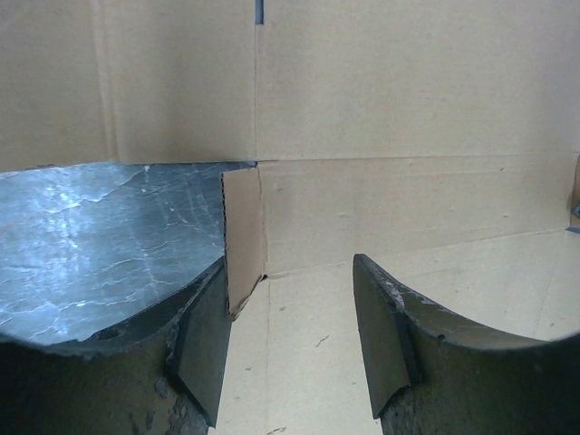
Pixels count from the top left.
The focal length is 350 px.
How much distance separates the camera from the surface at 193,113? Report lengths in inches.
6.0 inches
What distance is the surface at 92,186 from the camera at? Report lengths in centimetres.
14.6 centimetres
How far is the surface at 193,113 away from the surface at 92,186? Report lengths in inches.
2.0 inches
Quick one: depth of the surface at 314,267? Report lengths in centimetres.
19.8 centimetres
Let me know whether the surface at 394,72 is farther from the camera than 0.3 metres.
no
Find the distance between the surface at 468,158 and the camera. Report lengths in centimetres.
22.1 centimetres
